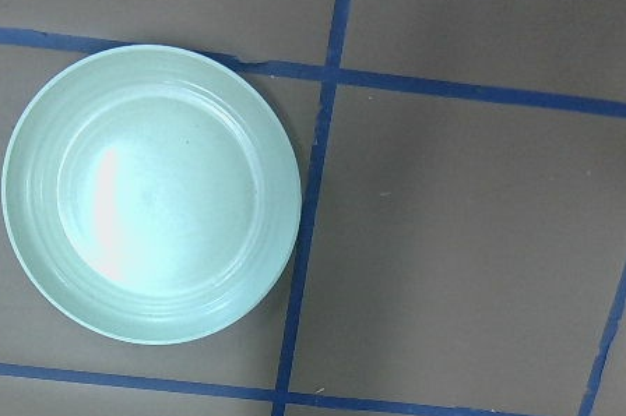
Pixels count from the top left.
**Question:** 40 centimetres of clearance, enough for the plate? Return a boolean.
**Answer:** True

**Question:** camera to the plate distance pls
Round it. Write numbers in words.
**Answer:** Forty-five centimetres.

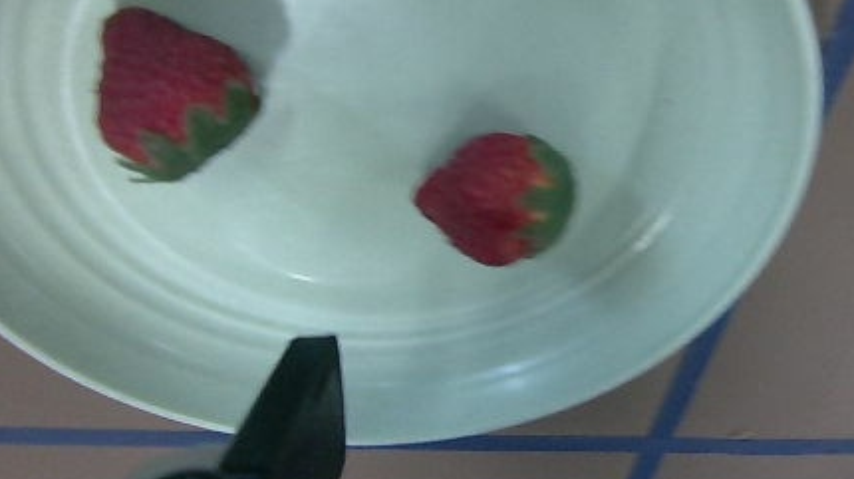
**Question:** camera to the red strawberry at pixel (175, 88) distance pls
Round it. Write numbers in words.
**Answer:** Eighteen centimetres.

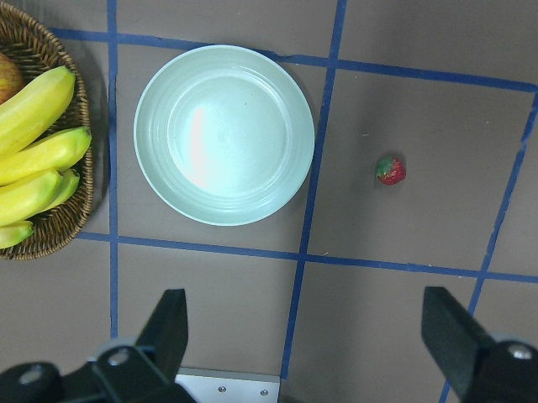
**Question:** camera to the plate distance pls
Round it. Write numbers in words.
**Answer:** Forty-four centimetres.

